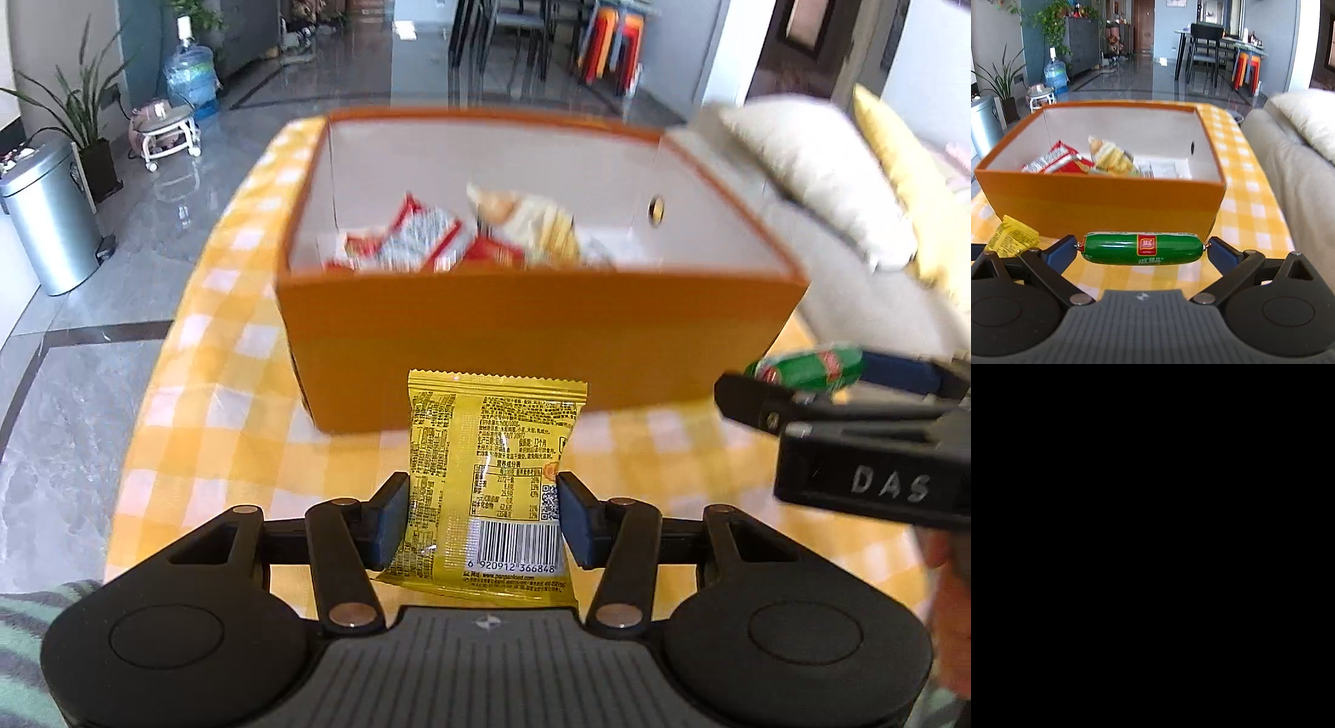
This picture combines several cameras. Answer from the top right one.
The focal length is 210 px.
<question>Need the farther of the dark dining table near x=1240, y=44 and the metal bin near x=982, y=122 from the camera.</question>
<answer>dark dining table</answer>
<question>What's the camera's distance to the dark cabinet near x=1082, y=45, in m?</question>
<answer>2.43</answer>
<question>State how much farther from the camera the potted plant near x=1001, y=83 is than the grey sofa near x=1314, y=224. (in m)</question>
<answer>0.96</answer>
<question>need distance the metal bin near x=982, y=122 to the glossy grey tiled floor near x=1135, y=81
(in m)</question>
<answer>2.02</answer>
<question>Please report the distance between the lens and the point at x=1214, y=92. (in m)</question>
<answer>2.35</answer>
